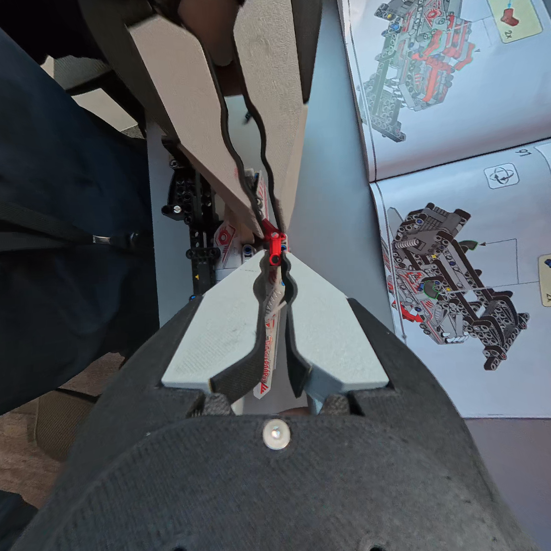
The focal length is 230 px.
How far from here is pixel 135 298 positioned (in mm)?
285

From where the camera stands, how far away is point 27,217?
18.7cm

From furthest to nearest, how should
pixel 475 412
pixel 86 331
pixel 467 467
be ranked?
1. pixel 86 331
2. pixel 475 412
3. pixel 467 467

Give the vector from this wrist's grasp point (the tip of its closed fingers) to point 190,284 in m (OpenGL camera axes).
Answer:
(-0.087, -0.023, -0.088)

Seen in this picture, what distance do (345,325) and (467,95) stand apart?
199mm

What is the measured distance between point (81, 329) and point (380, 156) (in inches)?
12.85

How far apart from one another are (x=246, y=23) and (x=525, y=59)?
196mm

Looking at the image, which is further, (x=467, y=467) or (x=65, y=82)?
(x=65, y=82)

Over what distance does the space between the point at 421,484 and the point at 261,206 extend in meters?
0.154

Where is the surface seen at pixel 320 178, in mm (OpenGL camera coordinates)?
(40, 86, -206)

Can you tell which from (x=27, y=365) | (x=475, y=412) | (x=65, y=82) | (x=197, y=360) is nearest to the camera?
(x=197, y=360)

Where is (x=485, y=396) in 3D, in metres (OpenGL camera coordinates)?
(0.153, -0.088, -0.169)

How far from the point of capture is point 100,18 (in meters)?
0.088

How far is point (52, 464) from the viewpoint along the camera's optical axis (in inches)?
48.81

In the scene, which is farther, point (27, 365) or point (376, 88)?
point (27, 365)

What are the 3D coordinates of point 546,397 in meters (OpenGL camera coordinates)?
(0.187, -0.084, -0.159)

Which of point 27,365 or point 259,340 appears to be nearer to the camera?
point 259,340

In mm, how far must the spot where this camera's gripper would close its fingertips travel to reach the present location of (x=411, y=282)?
112

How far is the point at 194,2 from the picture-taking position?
10.2 cm

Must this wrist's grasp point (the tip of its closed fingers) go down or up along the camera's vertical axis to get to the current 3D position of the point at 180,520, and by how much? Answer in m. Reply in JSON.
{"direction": "down", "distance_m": 0.055}

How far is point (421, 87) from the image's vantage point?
0.172 metres

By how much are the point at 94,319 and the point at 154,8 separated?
0.265m

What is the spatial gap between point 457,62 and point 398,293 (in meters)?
0.172

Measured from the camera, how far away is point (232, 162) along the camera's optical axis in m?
0.114

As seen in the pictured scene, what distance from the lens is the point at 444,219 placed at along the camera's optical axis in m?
0.166

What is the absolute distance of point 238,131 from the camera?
0.229 metres

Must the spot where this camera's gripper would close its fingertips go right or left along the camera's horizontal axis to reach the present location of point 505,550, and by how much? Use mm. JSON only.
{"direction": "right", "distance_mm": 37}
